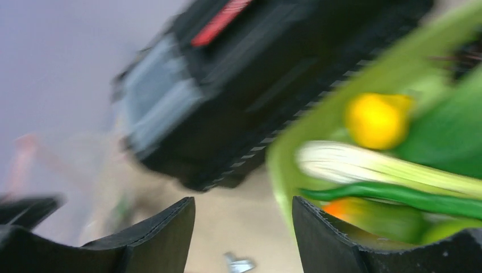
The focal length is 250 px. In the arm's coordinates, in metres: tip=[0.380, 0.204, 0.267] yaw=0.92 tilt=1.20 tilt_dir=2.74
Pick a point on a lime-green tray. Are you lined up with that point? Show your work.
Lime-green tray: pixel (402, 72)
Spot straight below the gripper: (278, 209)
Gap right in the picture ≈ 0.119 m
Gap up in the picture ≈ 0.181 m
Picture right, in the arm's axes = (cos(yaw), sin(yaw)) = (cos(0.92), sin(0.92)) = (0.606, 0.796)
Picture up, in the arm's axes = (-sin(yaw), cos(yaw)) = (-0.796, 0.606)
Move = gap right * picture right + gap up * picture up = 0.119 * (0.606, 0.796) + 0.181 * (-0.796, 0.606) = (-0.072, 0.204) m
Goal = tip + move = (0.380, 0.204) + (-0.072, 0.204) = (0.308, 0.408) m
Length of the move = sqrt((-0.072)^2 + 0.204^2) = 0.216 m
Lined up (within 0.02 m)? 0.216 >= 0.02, so no
